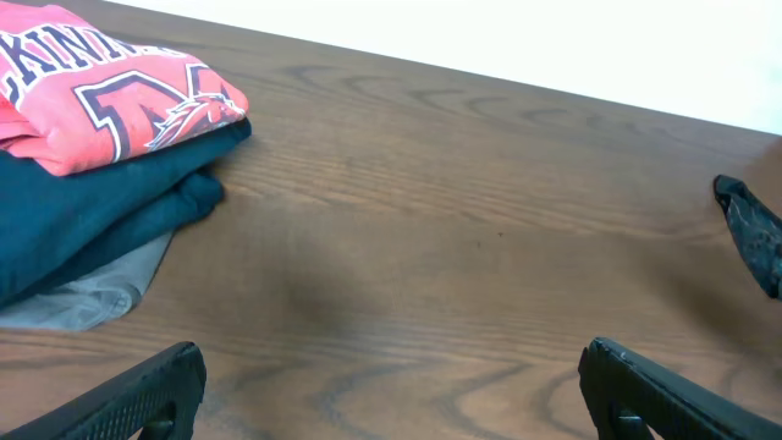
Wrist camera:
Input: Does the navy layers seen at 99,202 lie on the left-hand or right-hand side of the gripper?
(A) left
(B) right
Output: A
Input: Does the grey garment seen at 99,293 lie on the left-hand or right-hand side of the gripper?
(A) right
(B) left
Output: B
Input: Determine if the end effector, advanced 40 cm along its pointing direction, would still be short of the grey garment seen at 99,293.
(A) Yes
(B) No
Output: B
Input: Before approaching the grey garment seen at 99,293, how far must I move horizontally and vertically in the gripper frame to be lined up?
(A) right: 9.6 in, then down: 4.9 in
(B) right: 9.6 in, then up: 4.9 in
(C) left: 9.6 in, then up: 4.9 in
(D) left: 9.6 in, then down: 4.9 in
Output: D
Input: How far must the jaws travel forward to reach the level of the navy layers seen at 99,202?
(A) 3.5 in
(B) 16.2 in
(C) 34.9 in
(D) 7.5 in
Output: D
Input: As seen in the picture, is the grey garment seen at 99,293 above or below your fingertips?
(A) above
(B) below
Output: A
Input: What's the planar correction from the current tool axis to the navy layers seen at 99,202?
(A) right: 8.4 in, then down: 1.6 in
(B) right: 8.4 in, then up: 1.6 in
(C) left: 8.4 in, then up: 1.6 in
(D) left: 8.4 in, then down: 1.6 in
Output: D
